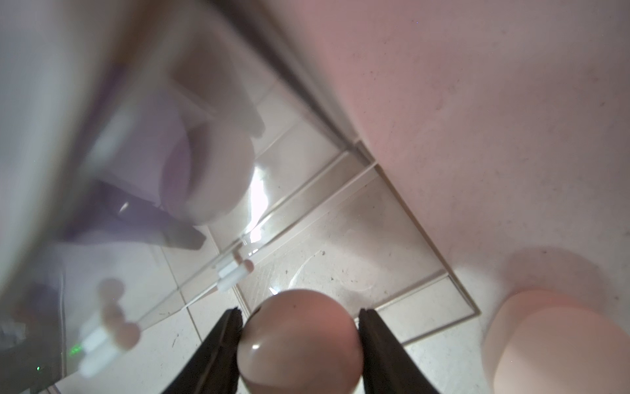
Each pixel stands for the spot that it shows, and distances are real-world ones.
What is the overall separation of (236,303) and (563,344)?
7.82 inches

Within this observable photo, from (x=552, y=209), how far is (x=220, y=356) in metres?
0.163

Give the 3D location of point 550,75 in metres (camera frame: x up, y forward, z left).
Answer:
(0.057, 0.110, -0.122)

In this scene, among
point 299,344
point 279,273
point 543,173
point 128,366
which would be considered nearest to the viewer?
point 299,344

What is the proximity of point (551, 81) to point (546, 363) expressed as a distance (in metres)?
0.123

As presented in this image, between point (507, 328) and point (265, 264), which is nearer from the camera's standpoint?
point (507, 328)

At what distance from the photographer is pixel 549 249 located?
0.112m

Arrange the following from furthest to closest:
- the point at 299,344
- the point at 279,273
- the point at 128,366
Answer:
the point at 128,366 > the point at 279,273 > the point at 299,344

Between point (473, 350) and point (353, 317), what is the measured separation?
68mm

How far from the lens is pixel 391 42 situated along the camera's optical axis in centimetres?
13.8

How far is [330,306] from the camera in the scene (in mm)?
84

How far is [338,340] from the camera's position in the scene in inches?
3.05

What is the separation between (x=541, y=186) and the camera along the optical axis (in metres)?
0.112

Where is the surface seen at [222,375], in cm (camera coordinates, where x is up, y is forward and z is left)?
(-5.5, 7.3, 2.8)

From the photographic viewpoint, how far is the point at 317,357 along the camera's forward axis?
0.249ft

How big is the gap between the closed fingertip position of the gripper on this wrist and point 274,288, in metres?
0.087

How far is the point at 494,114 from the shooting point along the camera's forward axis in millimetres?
119

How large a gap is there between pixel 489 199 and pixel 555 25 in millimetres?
84

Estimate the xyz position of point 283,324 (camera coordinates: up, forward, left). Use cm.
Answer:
(-4.3, 7.9, 0.8)

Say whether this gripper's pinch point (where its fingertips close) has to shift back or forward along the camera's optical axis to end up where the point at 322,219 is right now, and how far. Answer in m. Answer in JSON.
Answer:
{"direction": "forward", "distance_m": 0.063}

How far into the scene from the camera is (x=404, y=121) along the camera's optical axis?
0.448ft

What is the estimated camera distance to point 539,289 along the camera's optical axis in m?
0.113

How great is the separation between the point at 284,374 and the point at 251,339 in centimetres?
1.6

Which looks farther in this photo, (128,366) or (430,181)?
(128,366)

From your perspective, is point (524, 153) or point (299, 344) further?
point (524, 153)

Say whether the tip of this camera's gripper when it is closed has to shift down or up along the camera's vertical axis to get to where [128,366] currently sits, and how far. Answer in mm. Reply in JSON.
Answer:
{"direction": "down", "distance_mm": 134}

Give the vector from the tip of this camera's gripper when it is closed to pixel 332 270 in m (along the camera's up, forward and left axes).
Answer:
(0.002, 0.062, -0.018)
